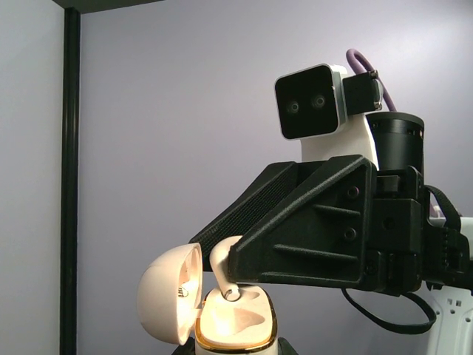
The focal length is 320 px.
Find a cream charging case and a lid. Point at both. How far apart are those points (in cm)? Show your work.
Cream charging case: at (232, 325), depth ≈ 9.5 cm
Lid: at (171, 281), depth ≈ 10.0 cm
Difference in the image plane ≈ 2.2 cm
Depth difference = 10.0 − 9.5 = 0.5 cm
Distance = √(difference in the image plane² + depth difference²) = √(2.2² + 0.5²) = 2.3 cm
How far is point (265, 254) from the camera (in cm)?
13.4
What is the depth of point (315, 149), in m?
0.207
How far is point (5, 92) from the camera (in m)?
0.660
